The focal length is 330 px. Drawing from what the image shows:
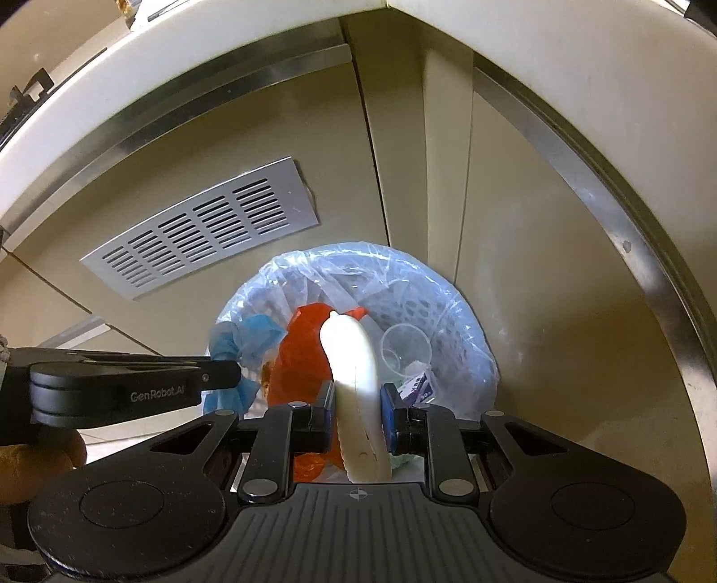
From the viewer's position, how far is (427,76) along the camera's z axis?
18.3cm

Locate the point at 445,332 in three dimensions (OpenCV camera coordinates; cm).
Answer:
(8.0, 2.3, 29.4)

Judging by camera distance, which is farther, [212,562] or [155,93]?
[155,93]

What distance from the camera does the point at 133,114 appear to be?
0.154 meters

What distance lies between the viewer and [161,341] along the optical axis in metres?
0.398

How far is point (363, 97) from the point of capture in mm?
200

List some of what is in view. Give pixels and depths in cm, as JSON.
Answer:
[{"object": "cream-white toothbrush handle", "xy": [354, 359], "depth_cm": 14.3}]

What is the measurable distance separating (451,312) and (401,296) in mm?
56

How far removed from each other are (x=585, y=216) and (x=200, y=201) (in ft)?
0.835

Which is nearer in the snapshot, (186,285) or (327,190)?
(327,190)

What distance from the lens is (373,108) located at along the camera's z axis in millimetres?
208

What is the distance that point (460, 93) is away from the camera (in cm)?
15.1

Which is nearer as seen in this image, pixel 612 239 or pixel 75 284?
pixel 612 239

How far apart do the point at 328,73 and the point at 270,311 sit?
219 mm

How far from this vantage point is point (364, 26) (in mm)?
152

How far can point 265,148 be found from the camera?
0.706ft

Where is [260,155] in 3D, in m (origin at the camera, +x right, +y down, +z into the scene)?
(-0.070, -0.110, 0.219)

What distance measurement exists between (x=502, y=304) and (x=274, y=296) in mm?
204
